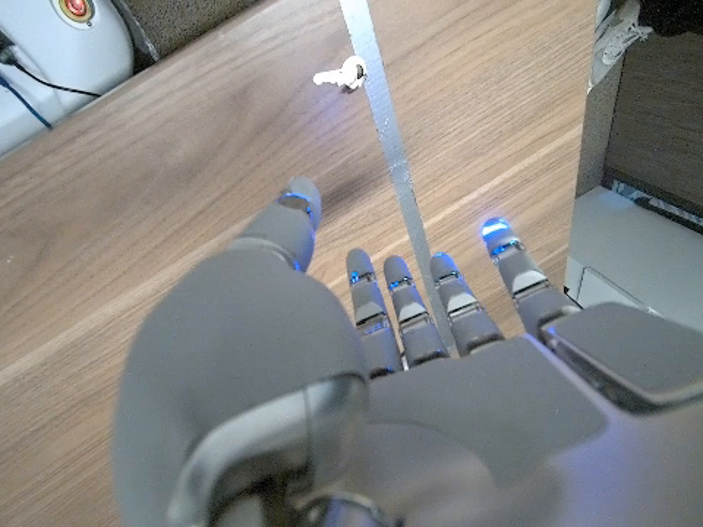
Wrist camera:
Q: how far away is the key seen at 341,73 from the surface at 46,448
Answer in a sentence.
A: The real-world distance between the surface at 46,448 and the key seen at 341,73 is approximately 43.7 cm.
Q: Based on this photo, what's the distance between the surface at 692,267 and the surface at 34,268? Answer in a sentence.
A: The distance separating the surface at 692,267 and the surface at 34,268 is roughly 201.4 cm.
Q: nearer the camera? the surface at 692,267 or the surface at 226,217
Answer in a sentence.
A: Of the surface at 692,267 and the surface at 226,217, the one in front from the camera's view is the surface at 226,217.
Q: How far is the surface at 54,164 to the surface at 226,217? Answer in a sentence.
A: The surface at 54,164 and the surface at 226,217 sit about 10.7 cm from each other.
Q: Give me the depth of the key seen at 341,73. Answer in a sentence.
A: From where the picture was taken, the key seen at 341,73 is about 25.0 cm away.
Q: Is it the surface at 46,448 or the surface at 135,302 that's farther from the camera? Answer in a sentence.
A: Of the surface at 46,448 and the surface at 135,302, the one with the larger depth is the surface at 46,448.
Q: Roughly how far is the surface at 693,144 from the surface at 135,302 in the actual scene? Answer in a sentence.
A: The surface at 693,144 and the surface at 135,302 are 192.0 cm apart.
